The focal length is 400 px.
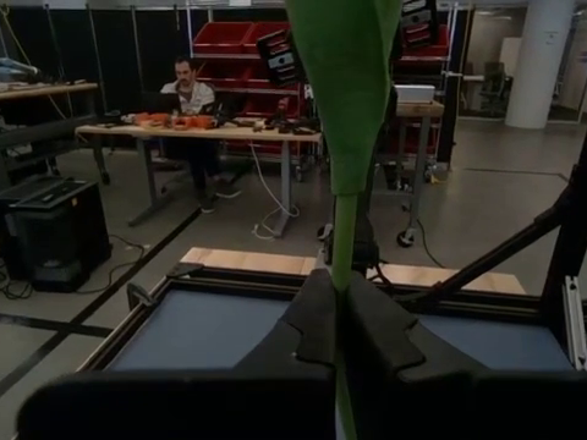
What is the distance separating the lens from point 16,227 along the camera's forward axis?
2.236 m

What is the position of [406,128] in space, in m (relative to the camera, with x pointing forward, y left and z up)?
(3.430, -0.989, 0.795)

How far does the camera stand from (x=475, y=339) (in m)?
0.658

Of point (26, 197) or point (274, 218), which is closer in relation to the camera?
point (26, 197)

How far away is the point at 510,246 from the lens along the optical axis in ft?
2.120

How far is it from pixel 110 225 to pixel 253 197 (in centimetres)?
123.7

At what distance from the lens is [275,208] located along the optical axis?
3477mm

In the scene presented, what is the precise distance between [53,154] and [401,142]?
3.074 meters

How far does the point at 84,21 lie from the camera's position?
178.32 inches

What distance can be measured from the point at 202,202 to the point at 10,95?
1.629 m

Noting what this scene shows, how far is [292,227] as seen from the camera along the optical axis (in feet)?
10.236

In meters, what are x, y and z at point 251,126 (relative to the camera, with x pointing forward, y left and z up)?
(2.990, 0.314, 0.701)

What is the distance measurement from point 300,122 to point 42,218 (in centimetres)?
173.0

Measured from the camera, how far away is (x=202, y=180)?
356.7cm

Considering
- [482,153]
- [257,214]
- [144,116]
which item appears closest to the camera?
[144,116]

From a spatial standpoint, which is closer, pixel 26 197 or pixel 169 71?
pixel 26 197

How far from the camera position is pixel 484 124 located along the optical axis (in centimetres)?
612.3

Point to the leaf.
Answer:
[343,84]
